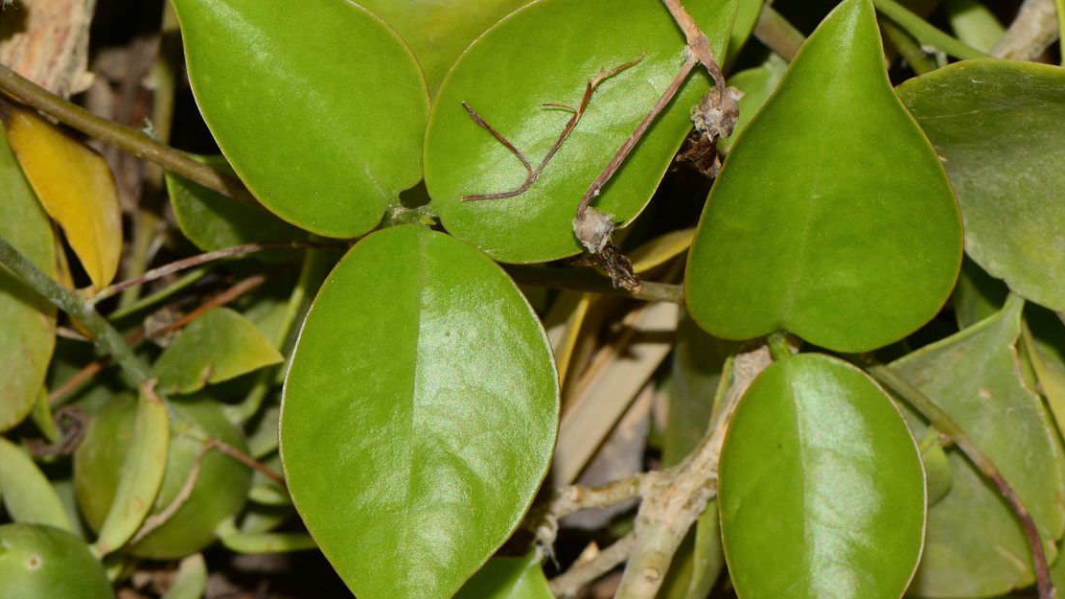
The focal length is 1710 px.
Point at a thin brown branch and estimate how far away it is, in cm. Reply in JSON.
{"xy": [1001, 486], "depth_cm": 24.8}
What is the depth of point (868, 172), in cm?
21.7
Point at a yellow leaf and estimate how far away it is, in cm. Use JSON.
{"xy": [72, 191], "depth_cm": 25.2}
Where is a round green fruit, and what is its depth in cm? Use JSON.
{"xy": [183, 452], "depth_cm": 25.9}
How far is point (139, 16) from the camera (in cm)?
29.0
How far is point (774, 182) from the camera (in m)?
0.218
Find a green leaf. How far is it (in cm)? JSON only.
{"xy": [418, 418], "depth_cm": 21.6}
